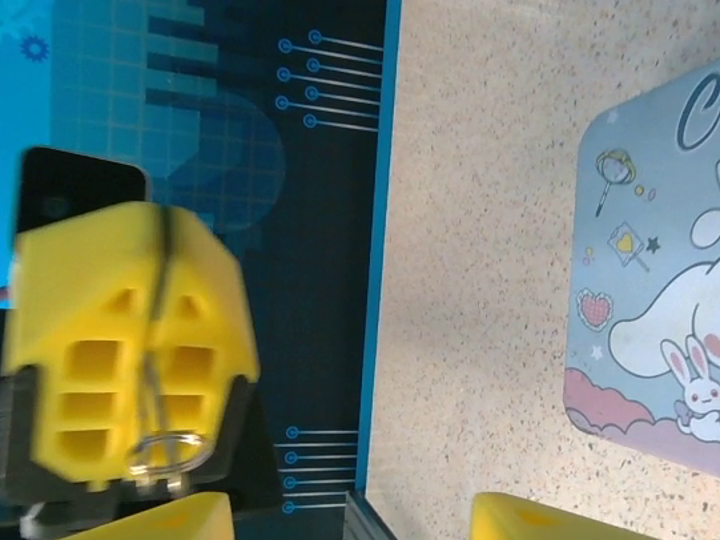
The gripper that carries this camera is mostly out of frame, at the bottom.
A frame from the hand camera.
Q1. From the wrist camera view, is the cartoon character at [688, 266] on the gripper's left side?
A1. no

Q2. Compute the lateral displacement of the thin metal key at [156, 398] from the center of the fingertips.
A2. left: 4.2 centimeters

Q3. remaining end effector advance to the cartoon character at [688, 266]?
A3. 9.0 centimeters

